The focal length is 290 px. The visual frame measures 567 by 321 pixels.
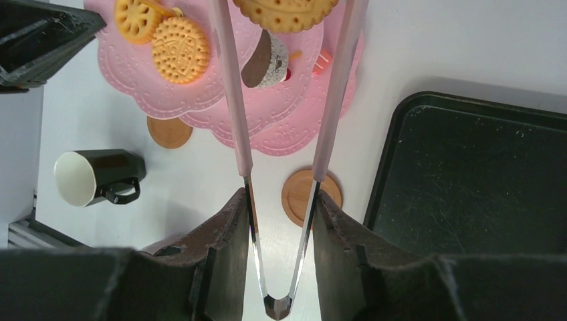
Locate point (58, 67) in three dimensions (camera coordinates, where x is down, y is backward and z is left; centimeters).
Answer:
(-8.2, -25.1, 20.1)

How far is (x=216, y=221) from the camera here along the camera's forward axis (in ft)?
0.32

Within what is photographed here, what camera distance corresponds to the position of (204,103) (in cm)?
21.5

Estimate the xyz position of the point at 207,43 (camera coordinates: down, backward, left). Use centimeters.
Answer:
(-8.6, -21.0, 5.7)

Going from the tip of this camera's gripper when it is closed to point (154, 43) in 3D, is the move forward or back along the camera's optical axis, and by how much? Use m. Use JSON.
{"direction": "forward", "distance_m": 0.071}

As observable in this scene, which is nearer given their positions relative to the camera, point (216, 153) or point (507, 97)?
point (507, 97)

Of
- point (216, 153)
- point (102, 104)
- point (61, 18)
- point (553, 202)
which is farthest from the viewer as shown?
point (102, 104)

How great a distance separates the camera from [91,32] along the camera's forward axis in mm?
233

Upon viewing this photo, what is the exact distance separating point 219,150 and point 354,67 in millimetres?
238

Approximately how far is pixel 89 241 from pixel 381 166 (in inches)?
22.83

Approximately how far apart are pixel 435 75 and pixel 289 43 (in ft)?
0.63

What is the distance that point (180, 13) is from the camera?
0.692ft

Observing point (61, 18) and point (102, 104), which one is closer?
point (61, 18)

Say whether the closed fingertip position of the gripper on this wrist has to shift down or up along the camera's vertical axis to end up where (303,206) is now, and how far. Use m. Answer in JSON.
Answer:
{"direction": "down", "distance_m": 0.051}

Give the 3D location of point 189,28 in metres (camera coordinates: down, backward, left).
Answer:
(-0.096, -0.208, 0.070)

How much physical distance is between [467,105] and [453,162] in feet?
0.23

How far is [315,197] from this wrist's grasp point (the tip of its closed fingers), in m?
0.02

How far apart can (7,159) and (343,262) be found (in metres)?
0.81

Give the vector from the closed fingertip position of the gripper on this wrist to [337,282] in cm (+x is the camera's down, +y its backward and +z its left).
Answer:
(1.7, 6.9, -1.6)

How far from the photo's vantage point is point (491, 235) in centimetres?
35.4

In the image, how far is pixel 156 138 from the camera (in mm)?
489

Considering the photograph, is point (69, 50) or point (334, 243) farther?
point (69, 50)

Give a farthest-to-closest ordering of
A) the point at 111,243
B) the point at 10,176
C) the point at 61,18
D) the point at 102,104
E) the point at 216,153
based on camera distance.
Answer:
the point at 10,176 → the point at 111,243 → the point at 102,104 → the point at 216,153 → the point at 61,18

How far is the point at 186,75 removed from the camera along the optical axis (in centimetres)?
21.6

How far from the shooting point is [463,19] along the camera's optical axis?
1.103 feet

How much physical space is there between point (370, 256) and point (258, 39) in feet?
0.58

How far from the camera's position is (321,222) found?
0.367 feet
